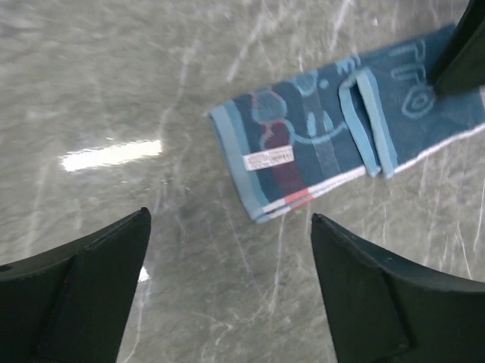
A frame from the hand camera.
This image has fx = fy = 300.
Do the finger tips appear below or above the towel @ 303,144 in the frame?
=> Below.
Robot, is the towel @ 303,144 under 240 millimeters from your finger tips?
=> Yes.
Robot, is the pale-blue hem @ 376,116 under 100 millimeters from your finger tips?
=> No.
